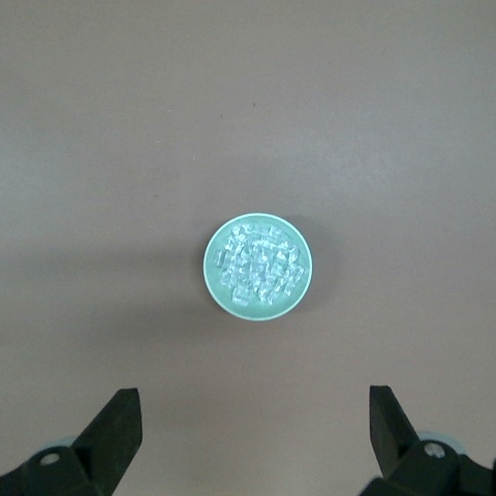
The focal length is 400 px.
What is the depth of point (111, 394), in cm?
56.7
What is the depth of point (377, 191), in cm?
53.7
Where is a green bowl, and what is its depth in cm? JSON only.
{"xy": [256, 310], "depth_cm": 52.3}
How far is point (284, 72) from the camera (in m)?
0.516
